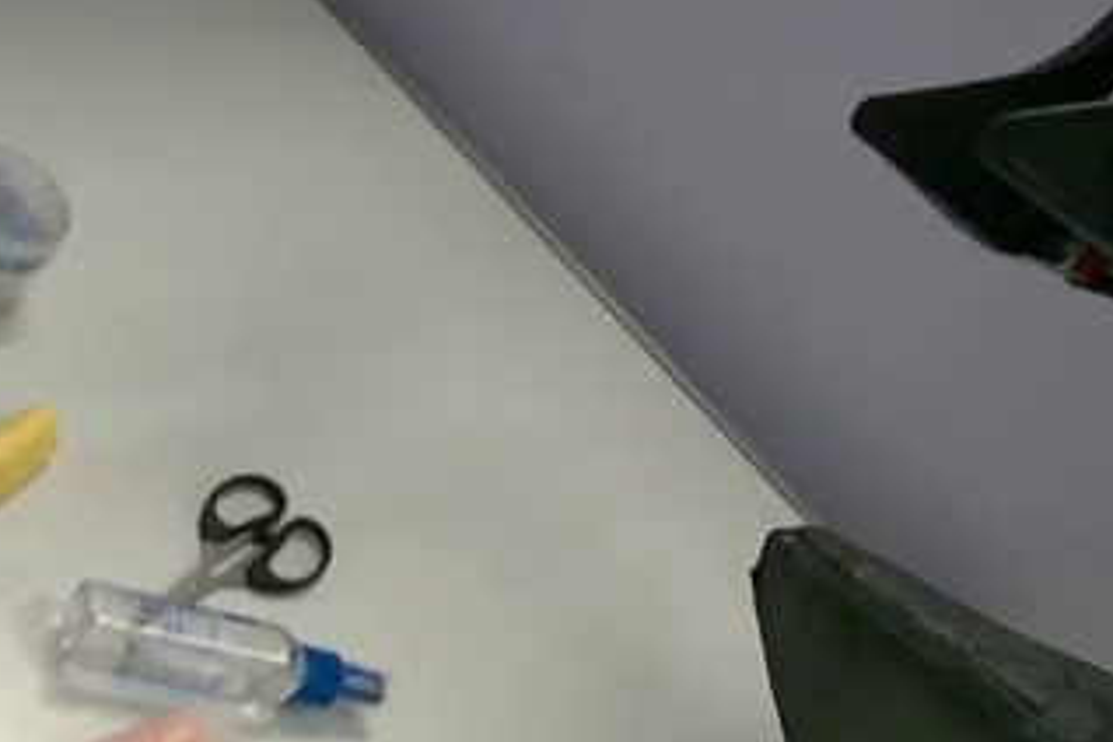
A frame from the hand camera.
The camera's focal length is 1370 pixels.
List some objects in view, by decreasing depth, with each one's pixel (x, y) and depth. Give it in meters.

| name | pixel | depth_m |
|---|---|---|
| black scissors | [250, 530] | 0.587 |
| clear bottle | [159, 649] | 0.493 |

